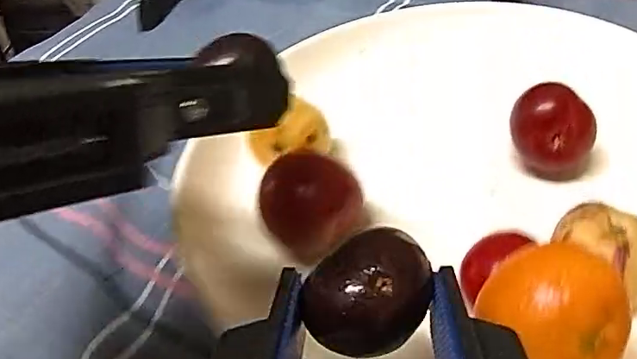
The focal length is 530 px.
Question: If something were placed exactly halfway between the orange fruit at pixel (558,296) and the dark plum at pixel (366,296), would it appear to the right of the orange fruit at pixel (558,296)?
Answer: no

Question: In the camera image, which way should you move to go from the dark plum toward the orange fruit at pixel (558,296), left or right?
Answer: right

Question: Which direction should the small red tomato at pixel (552,125) be pushed, toward the camera or away from the camera, so it ends up the same distance from the lens as the dark plum?
Answer: toward the camera

